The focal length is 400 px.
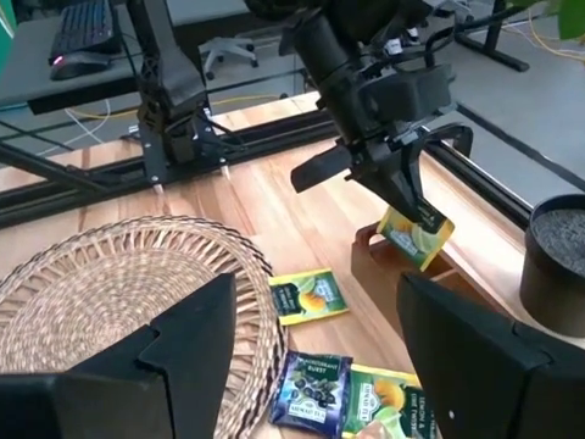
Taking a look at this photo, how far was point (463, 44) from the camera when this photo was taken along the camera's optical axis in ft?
10.988

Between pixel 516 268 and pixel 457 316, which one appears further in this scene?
pixel 516 268

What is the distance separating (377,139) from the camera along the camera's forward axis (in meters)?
0.353

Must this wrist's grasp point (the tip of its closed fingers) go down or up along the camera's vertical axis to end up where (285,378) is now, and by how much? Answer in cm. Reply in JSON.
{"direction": "down", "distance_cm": 12.9}

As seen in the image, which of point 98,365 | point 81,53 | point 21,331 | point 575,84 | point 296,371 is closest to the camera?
point 98,365

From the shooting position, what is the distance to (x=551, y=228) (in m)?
0.384

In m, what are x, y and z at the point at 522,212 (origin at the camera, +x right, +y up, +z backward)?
(0.290, 0.009, -0.507)

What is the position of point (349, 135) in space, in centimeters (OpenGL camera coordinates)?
(5.0, 7.4, -35.7)

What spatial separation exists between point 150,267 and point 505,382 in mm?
464

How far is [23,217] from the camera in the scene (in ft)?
1.885

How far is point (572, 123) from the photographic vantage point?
7.571ft

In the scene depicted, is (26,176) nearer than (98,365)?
No

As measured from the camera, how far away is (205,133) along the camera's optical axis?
66.1 centimetres

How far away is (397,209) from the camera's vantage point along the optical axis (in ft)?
1.267

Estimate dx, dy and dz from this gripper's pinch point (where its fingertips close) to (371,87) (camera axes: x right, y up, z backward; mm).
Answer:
(58, 129, -225)

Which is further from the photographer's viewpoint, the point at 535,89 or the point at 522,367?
the point at 535,89

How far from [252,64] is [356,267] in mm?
2917

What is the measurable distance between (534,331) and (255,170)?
23.09 inches

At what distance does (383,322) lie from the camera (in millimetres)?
412

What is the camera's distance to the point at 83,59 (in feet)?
2.753

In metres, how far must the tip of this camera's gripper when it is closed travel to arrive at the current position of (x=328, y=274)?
0.359

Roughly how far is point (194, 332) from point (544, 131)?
2.694m

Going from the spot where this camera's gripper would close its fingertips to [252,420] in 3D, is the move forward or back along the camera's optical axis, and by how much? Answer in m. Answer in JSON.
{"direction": "forward", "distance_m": 0.233}

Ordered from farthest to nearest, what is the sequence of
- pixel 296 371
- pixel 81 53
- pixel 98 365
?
pixel 81 53, pixel 296 371, pixel 98 365

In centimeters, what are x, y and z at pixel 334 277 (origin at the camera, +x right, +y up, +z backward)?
(4.8, -6.7, -46.2)

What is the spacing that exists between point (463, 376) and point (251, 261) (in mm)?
416

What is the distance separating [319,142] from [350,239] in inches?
9.63
